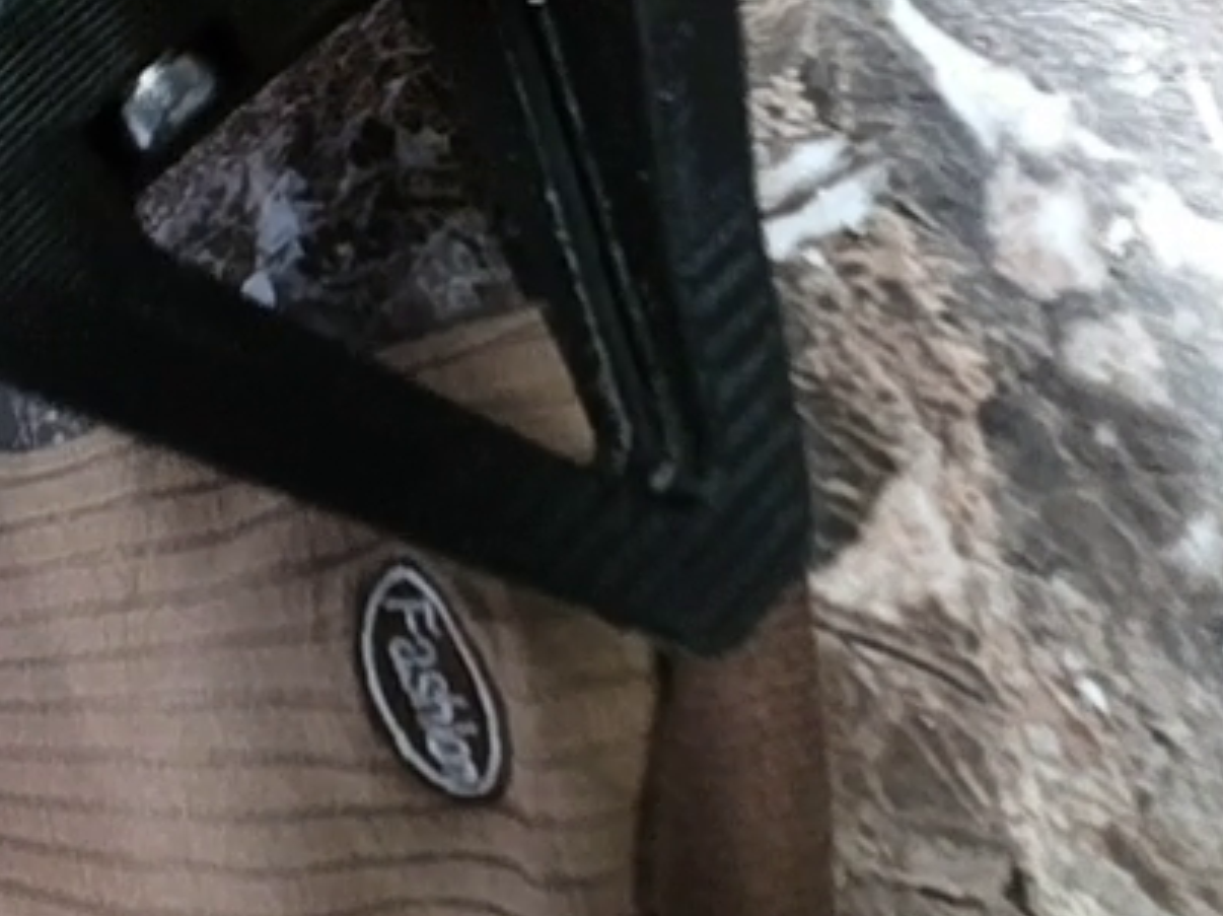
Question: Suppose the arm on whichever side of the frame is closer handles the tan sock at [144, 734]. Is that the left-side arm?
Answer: yes

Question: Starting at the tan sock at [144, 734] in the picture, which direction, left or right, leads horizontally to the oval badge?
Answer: right

